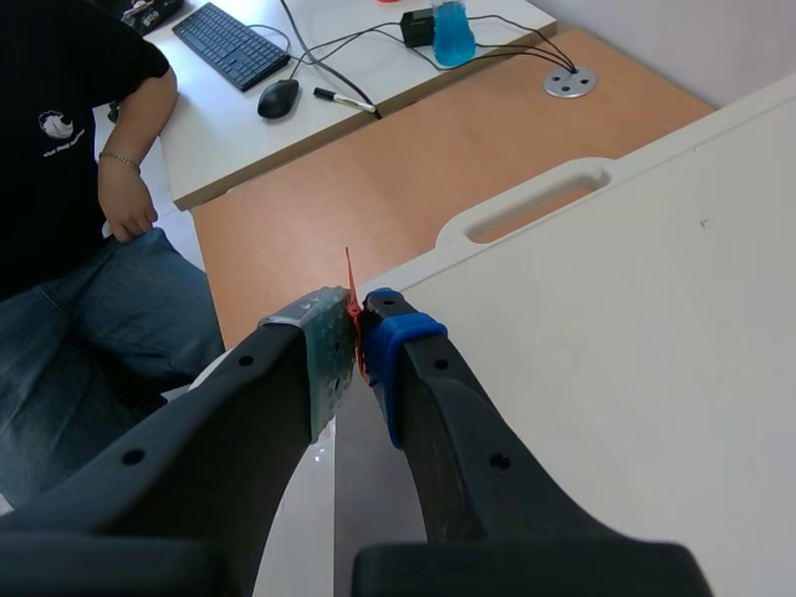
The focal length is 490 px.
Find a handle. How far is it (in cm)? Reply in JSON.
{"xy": [590, 173], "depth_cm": 32.9}
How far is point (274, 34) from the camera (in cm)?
99.5
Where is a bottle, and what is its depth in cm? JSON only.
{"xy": [454, 42], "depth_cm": 78.1}
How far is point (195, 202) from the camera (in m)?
0.775
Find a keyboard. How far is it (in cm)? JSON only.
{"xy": [241, 55], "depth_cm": 95.0}
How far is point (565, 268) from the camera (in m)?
0.284
